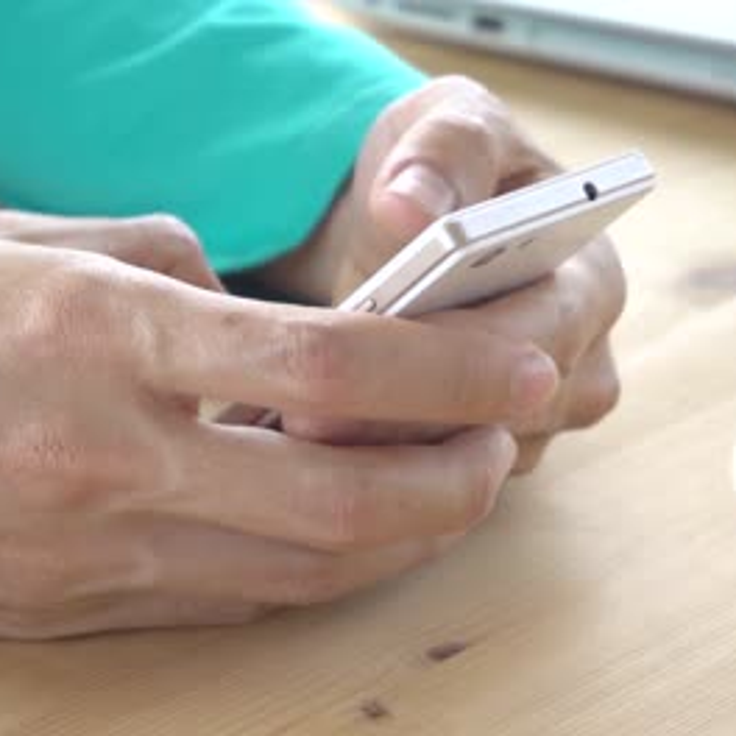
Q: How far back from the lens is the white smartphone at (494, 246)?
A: In this image, the depth of the white smartphone at (494, 246) is roughly 77.4 centimetres.
